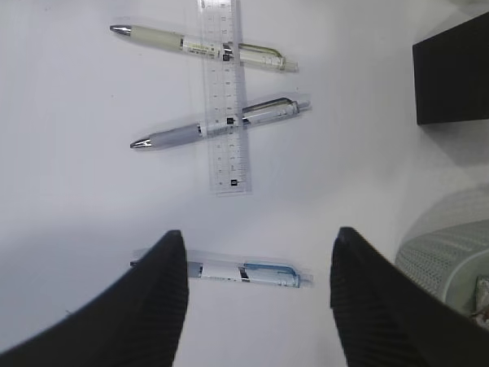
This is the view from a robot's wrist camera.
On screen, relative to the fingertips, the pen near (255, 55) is higher.
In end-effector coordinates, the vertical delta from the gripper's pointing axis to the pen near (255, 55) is 1.3 cm up.
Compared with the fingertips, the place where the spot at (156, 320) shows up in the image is lower.
